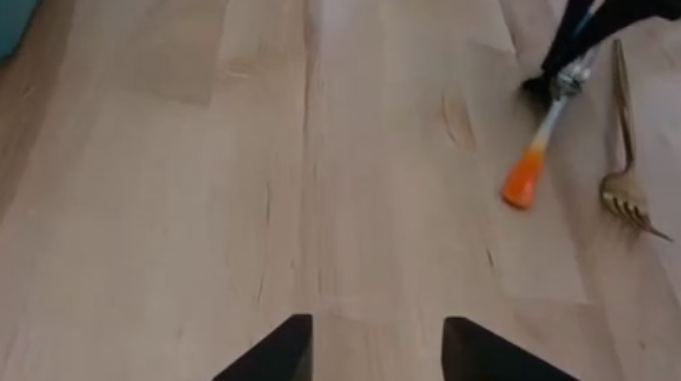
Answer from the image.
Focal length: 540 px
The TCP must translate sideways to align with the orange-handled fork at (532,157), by 9.3 cm right.
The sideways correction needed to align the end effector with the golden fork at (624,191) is 14.6 cm right.
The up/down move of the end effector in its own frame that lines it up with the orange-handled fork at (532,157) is 0.5 cm up.
